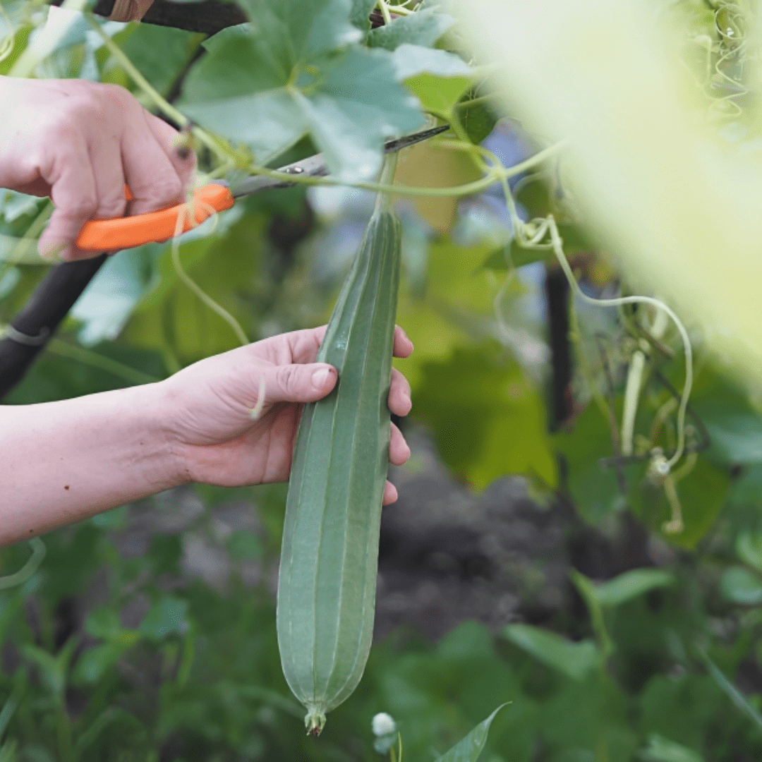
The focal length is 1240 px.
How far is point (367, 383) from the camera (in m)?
0.673
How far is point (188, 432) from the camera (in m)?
0.833
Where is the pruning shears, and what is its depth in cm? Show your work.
Pixel: (208, 203)
Edges: (80, 246), (446, 127)
Size in the image = √((446 − 80)² + (246 − 127)²) = 385 px
Physical size ≈ 20.7 cm
Distance from the camera = focal length × physical size ÷ size in the image = 1240 × 20.7 ÷ 385 = 66.7 cm
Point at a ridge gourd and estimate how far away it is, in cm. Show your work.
Pixel: (341, 486)
Edges: (310, 733), (391, 157)
Size in the image = √((391 − 310)² + (733 − 157)²) = 582 px
Physical size ≈ 31.2 cm
Distance from the camera = focal length × physical size ÷ size in the image = 1240 × 31.2 ÷ 582 = 66.5 cm
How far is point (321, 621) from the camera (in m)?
0.647
